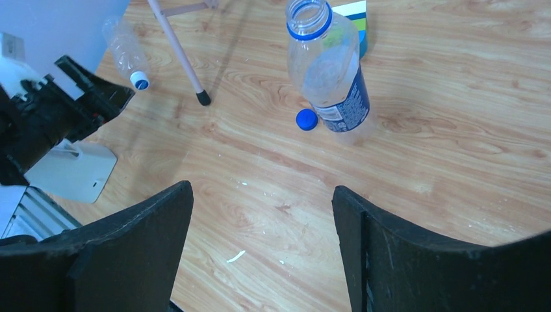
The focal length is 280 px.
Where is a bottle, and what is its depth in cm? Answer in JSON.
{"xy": [324, 67], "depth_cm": 20.3}
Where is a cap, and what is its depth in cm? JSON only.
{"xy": [307, 117], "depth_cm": 39.8}
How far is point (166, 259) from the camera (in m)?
0.114
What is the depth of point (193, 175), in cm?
47.1
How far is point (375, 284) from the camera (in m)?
0.085
